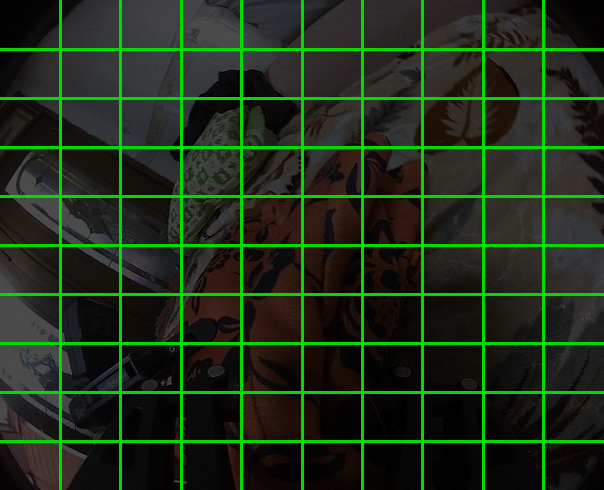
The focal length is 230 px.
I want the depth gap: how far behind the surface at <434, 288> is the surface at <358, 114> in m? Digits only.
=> 0.175
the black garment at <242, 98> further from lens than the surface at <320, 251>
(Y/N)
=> Y.
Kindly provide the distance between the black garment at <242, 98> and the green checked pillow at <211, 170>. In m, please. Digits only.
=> 0.235
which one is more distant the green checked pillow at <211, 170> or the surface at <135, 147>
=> surface at <135, 147>
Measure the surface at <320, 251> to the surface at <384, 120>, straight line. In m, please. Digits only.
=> 0.253
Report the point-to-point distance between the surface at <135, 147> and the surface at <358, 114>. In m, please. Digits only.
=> 1.368
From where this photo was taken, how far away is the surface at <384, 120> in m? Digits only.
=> 0.239
